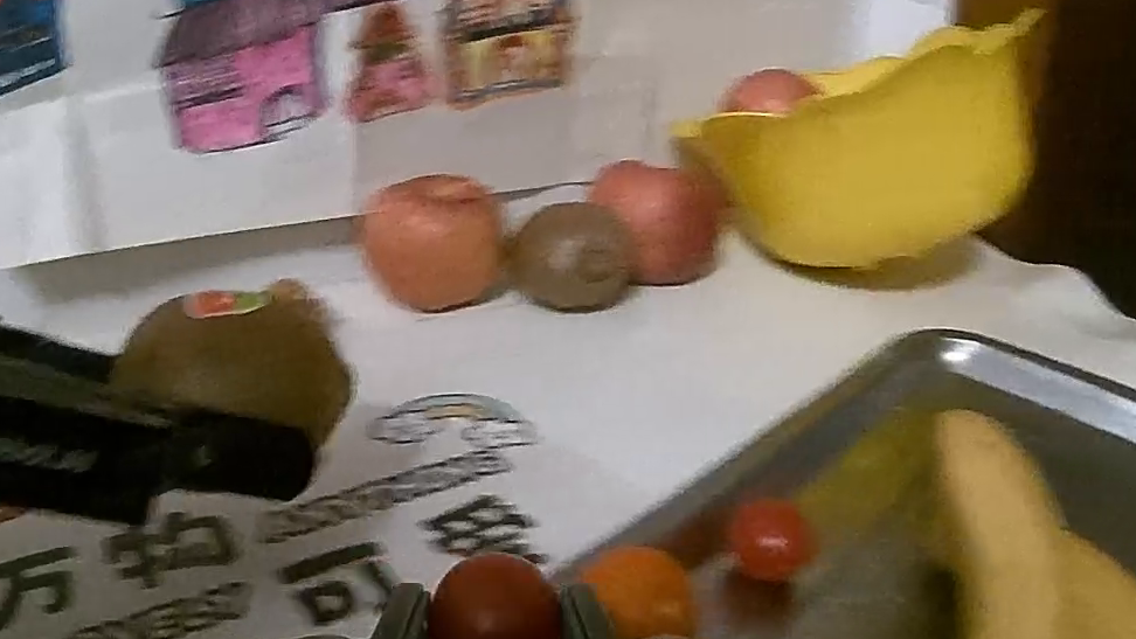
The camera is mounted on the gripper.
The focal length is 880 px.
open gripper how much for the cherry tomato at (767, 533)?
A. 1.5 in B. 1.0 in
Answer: B. 1.0 in
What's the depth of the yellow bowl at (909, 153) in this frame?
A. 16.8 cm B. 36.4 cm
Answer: B. 36.4 cm
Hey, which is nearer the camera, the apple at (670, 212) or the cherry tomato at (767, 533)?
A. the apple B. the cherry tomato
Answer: B. the cherry tomato
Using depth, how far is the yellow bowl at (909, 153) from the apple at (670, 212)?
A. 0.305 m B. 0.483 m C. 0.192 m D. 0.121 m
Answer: D. 0.121 m
